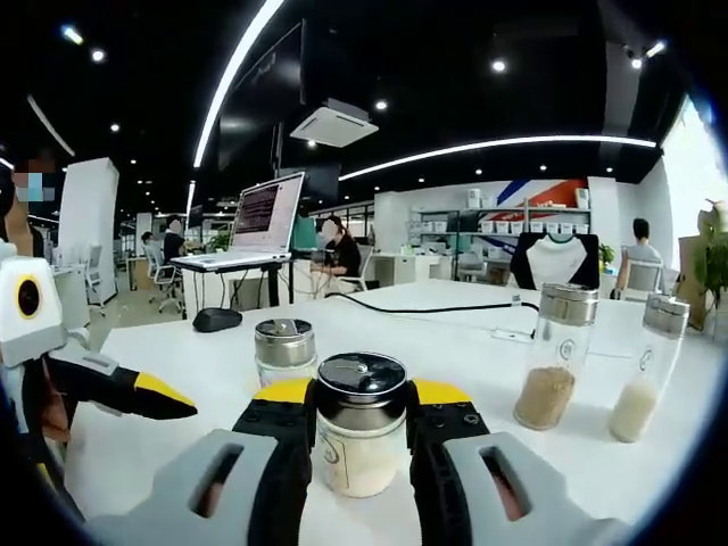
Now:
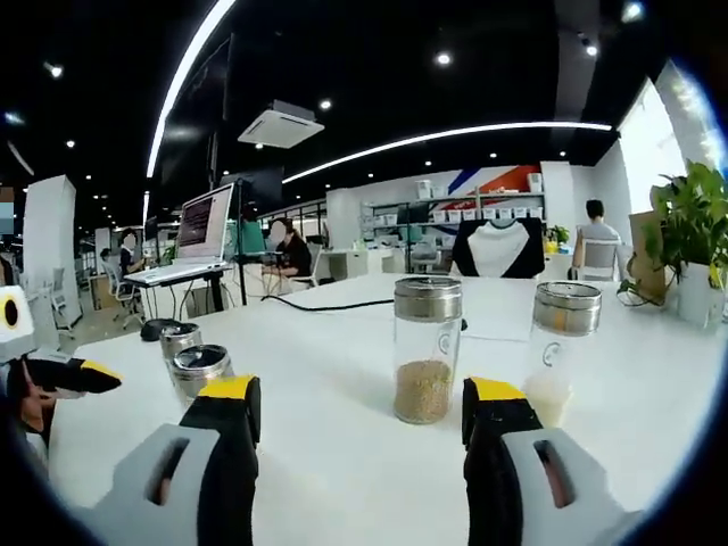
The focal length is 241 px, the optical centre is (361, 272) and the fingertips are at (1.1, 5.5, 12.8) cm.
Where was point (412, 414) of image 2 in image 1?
[537, 419]
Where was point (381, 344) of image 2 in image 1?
[482, 351]
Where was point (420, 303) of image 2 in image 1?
[562, 304]
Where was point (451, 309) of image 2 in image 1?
[590, 314]
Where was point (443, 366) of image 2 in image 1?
[566, 372]
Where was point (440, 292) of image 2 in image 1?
[582, 296]
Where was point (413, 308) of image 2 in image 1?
[557, 310]
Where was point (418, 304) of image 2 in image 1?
[560, 305]
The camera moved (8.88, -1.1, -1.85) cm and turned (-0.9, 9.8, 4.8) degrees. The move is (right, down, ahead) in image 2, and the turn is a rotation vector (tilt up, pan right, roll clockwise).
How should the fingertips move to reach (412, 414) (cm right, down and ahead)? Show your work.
In image 1: (537, 419)
Lens distortion: too large to triangulate
Estimated depth ≈ 17.4 cm
Right of the camera ≈ 4.3 cm
Down from the camera ≈ 12.0 cm
From the fingertips = (right, down, depth) - fingertips = (4.3, 12.0, 17.4) - (1.1, 5.5, 12.8) = (3.2, 6.5, 4.6) cm
Would closing now pinch that exact spot? no
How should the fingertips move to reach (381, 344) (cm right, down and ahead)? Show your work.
In image 1: (482, 351)
Lens distortion: too large to triangulate
Estimated depth ≈ 35.5 cm
Right of the camera ≈ 3.0 cm
Down from the camera ≈ 10.9 cm
From the fingertips = (right, down, depth) - fingertips = (3.0, 10.9, 35.5) - (1.1, 5.5, 12.8) = (1.9, 5.4, 22.7) cm
Would closing now pinch that exact spot? no
